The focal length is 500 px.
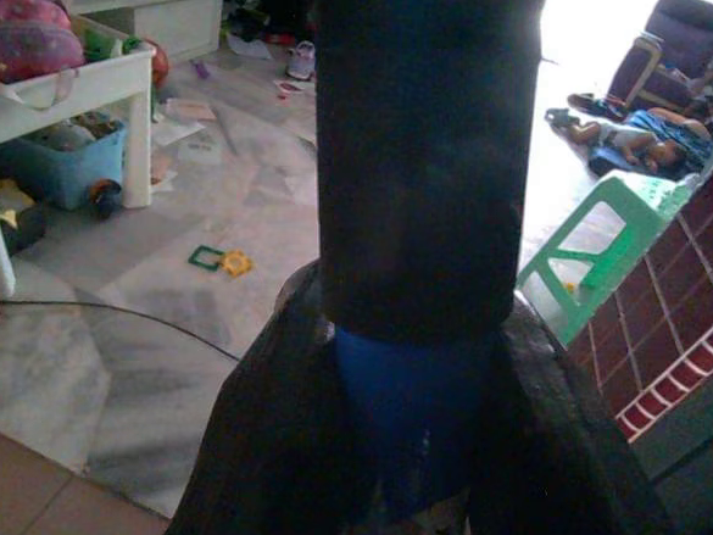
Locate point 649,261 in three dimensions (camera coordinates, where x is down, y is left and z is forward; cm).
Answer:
(-0.6, -28.6, 48.9)

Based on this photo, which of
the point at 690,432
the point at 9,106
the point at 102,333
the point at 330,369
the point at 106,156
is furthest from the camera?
the point at 106,156

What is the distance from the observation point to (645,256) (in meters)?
0.496

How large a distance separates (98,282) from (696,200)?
1069mm

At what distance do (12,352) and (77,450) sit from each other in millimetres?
237

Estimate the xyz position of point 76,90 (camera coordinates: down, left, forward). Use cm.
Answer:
(-33.1, 52.5, 92.0)

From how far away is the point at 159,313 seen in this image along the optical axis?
3.461 feet

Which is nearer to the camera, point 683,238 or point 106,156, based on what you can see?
point 683,238

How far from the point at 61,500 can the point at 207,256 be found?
0.601 metres

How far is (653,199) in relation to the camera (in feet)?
3.741

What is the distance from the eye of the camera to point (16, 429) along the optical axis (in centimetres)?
81.8

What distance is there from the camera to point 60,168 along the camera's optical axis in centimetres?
112.4

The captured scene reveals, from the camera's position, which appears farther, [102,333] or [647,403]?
[102,333]

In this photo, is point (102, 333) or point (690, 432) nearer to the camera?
point (690, 432)

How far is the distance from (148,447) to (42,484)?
15.5cm

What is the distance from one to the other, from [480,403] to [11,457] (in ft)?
3.156

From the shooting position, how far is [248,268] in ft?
4.036

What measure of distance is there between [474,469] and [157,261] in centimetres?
120.0

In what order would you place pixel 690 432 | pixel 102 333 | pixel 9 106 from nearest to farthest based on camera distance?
pixel 690 432 < pixel 9 106 < pixel 102 333

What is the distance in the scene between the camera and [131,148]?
1185 mm

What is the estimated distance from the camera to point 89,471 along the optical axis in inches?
31.71

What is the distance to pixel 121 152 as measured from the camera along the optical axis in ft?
4.171

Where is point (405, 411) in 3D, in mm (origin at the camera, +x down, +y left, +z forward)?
(18, -6, 63)
